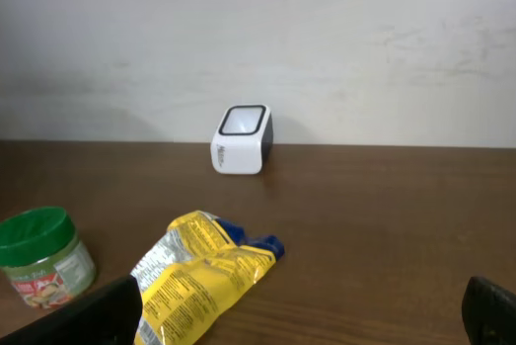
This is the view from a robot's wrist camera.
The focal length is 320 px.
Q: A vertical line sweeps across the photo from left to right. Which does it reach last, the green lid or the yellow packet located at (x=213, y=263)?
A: the yellow packet
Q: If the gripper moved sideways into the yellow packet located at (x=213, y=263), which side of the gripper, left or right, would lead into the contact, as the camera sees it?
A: left
